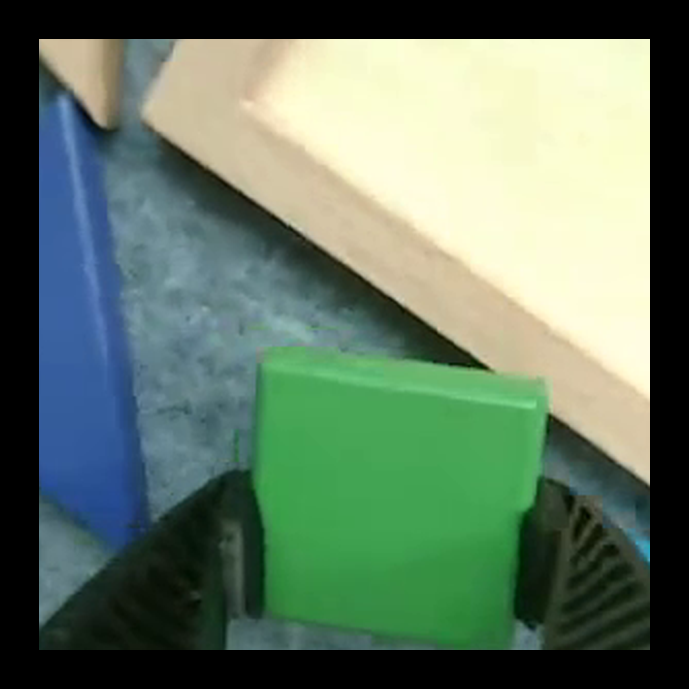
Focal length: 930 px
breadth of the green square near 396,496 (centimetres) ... 3.4
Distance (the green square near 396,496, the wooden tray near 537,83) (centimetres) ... 5.6
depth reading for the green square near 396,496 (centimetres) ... 11.5
